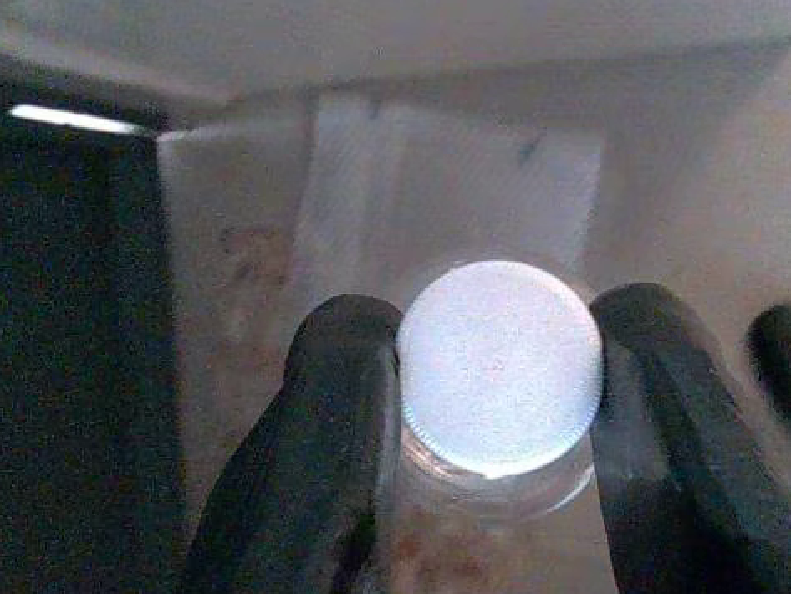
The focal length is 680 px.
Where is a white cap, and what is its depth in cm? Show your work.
Pixel: (500, 347)
Endpoints: (500, 261), (500, 476)
Size in the image = 476 − 261 = 215 px
Physical size ≈ 2.9 cm
Depth = focal length × physical size / size in the image = 680 × 2.9 / 215 = 9.2 cm
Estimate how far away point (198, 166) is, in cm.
79.4
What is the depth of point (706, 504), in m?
0.060
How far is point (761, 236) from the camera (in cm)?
58.4
